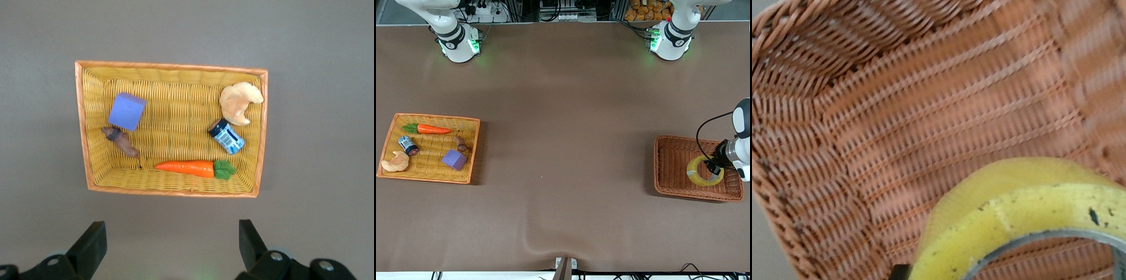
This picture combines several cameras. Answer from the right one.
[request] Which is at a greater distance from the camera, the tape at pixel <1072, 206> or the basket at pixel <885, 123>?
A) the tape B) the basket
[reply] B) the basket
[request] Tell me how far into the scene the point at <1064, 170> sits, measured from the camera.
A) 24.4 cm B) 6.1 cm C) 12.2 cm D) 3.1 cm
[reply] C) 12.2 cm
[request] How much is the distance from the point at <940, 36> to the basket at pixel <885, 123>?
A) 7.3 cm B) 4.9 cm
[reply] A) 7.3 cm
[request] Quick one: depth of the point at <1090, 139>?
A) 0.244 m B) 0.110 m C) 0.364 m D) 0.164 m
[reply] A) 0.244 m
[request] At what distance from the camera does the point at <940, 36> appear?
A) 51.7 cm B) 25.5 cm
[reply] B) 25.5 cm
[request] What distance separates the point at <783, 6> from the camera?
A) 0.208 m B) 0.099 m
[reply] A) 0.208 m
